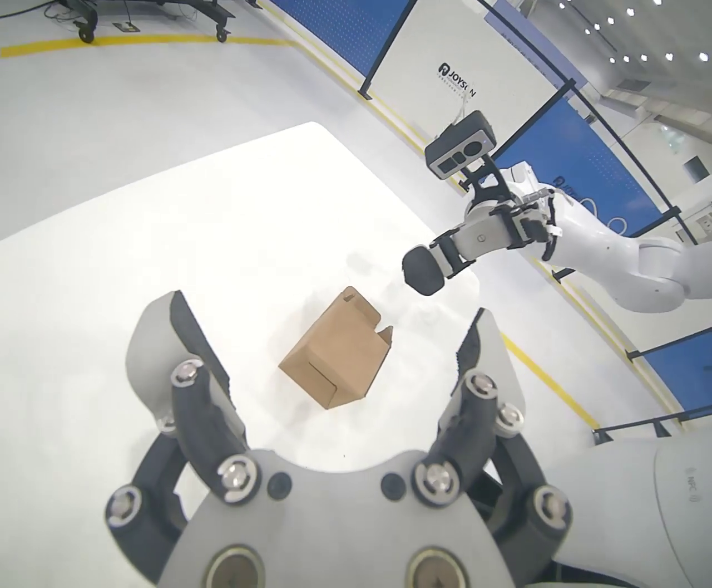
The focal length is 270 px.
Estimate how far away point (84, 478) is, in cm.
19.3
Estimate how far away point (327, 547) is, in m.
0.050
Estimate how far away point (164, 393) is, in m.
0.081
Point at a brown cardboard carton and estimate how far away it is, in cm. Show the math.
Pixel: (337, 360)
Edges: (313, 324), (373, 379)
Size in pixels = √((373 − 313)² + (379 − 324)²) = 81 px
Physical size ≈ 8.8 cm
Distance = focal length × physical size / size in pixels = 270 × 8.8 / 81 = 29.3 cm
